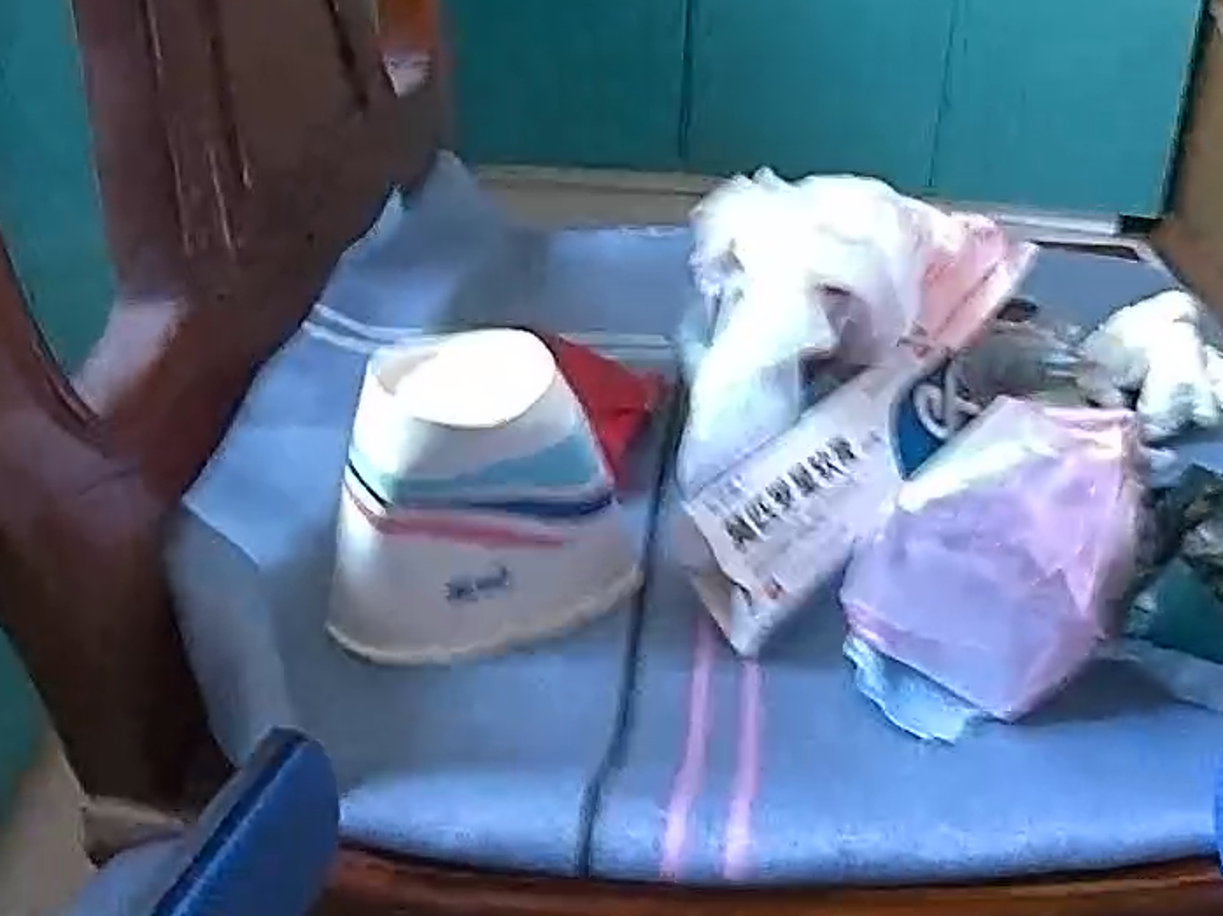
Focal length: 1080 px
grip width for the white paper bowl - 3.1 inches
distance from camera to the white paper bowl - 11.3 inches
